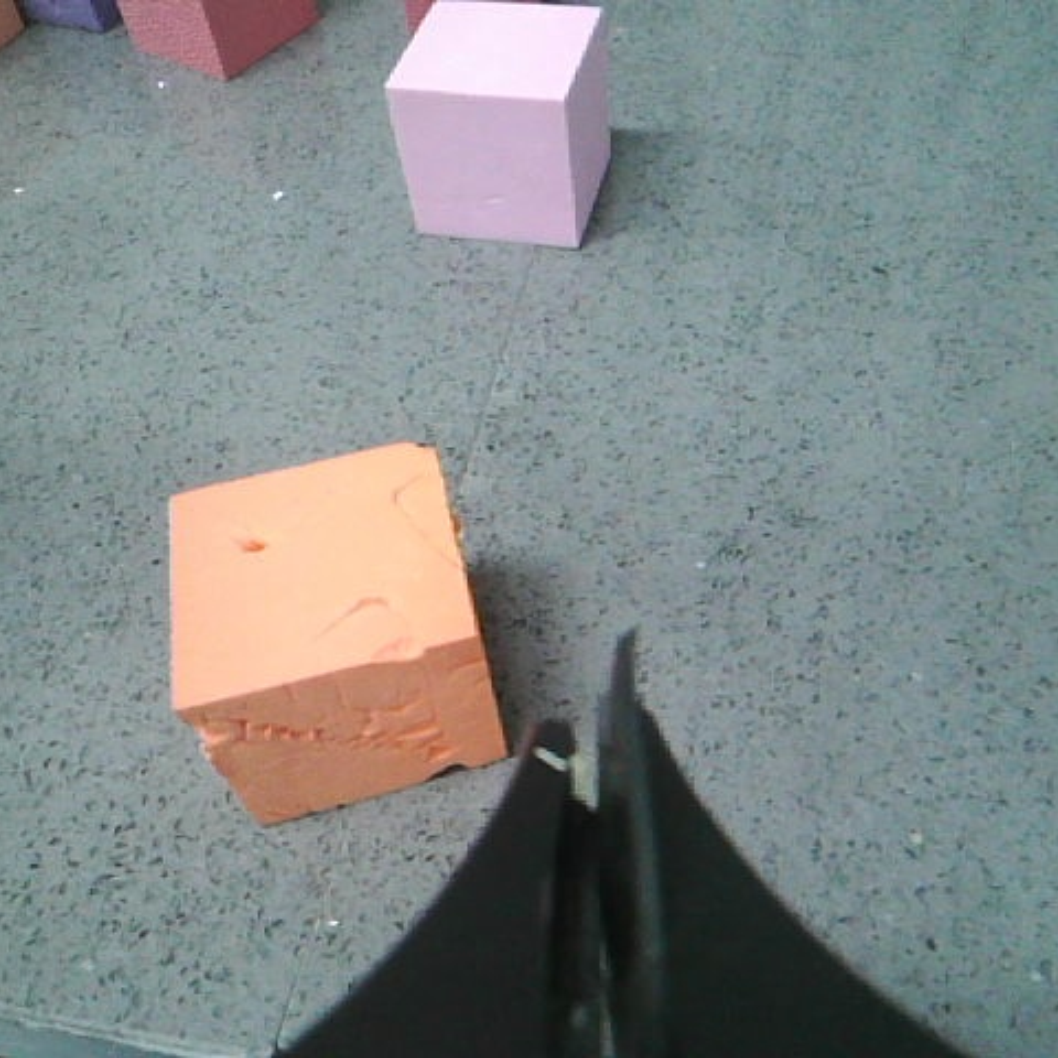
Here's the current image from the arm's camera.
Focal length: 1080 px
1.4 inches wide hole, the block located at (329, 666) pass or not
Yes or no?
no
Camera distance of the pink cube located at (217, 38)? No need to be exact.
19 inches
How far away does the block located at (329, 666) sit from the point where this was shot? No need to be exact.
9 inches
